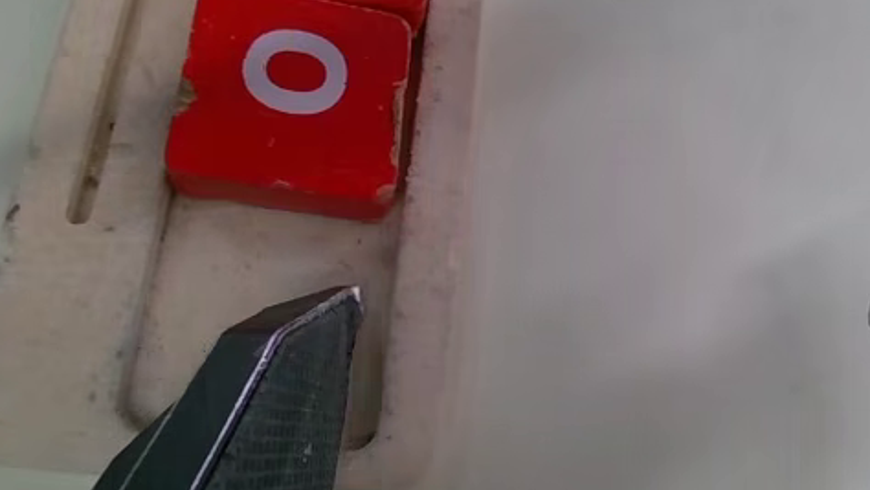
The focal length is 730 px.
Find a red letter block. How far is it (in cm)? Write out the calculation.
Pixel: (289, 125)
Edges: (187, 86), (403, 118)
Apparent size = √((403 − 187)² + (118 − 86)²) = 218 px
Real size ≈ 3.1 cm
Depth = focal length × real size / apparent size = 730 × 3.1 / 218 = 10.4 cm
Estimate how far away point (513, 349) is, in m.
0.107
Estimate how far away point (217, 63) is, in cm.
10.4
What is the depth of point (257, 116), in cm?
10.3
